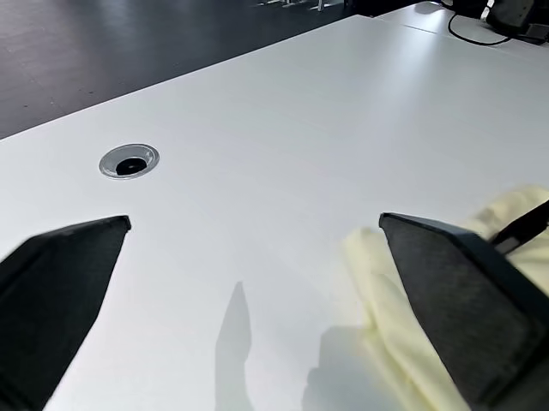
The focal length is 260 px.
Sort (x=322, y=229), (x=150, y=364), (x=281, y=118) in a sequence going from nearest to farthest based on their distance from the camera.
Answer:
(x=150, y=364) → (x=322, y=229) → (x=281, y=118)

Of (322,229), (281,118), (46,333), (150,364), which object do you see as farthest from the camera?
(281,118)

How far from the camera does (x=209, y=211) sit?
26.2cm

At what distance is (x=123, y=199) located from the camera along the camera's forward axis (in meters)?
0.272

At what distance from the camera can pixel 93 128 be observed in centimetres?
35.4

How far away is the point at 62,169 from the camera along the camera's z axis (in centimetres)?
29.9

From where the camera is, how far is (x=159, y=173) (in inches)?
11.80

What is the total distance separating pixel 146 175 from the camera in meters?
0.297

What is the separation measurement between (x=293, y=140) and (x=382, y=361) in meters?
0.273

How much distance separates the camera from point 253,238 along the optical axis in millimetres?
240

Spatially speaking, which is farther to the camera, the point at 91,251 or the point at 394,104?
the point at 394,104

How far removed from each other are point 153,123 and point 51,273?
353mm

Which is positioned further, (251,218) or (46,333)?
(251,218)

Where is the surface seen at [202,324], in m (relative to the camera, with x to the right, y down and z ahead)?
(-0.051, 0.079, 0.189)

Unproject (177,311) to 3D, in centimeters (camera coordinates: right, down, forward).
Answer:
(-7.3, 7.2, 19.6)

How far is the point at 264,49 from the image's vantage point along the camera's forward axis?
568 millimetres

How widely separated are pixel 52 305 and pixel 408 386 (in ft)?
0.618

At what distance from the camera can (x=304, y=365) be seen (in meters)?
0.171

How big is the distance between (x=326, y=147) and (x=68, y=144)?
13.08 inches

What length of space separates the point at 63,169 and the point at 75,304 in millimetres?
304

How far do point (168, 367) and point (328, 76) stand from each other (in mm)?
519

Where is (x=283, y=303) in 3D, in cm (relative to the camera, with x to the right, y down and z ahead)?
(0.8, 6.8, 20.0)

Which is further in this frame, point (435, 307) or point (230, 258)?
point (230, 258)
